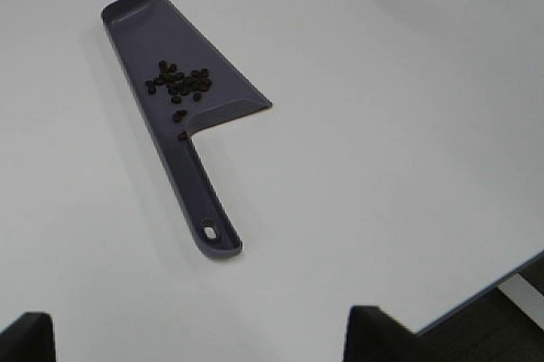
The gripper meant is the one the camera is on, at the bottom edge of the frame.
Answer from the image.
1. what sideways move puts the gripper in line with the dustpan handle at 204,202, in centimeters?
1 cm right.
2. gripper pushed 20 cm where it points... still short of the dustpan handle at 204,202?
Yes.
